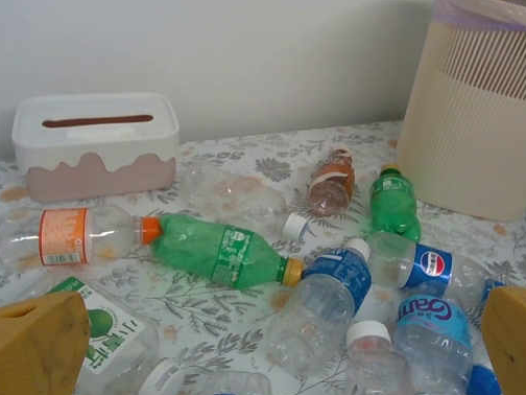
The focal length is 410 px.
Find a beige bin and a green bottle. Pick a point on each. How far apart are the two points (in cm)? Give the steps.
Beige bin: pixel (513, 80), depth ≈ 49.3 cm
Green bottle: pixel (229, 255), depth ≈ 41.7 cm
Gap in the image plane ≈ 38.6 cm
Depth gap = 49.3 - 41.7 = 7.6 cm
Straight-line distance = √(gap in the image plane² + depth gap²) = √(38.6² + 7.6²) = 39.3 cm
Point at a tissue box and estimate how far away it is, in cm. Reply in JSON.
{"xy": [87, 145], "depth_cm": 47.8}
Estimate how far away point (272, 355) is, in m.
0.38
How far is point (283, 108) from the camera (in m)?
0.78
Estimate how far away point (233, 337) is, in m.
0.40
